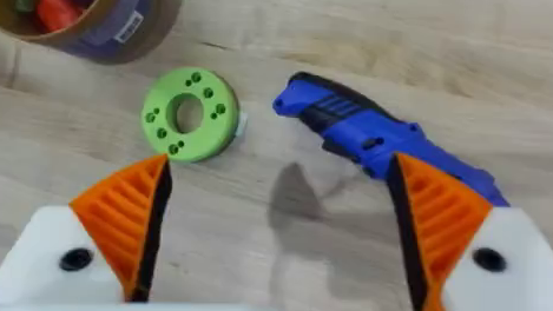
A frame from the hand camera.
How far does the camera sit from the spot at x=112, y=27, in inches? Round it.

14 inches

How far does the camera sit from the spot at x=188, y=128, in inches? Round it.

16 inches

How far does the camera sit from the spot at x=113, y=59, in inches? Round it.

17 inches

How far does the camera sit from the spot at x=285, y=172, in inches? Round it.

15 inches

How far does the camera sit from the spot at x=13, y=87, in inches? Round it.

18 inches

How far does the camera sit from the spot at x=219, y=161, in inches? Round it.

16 inches

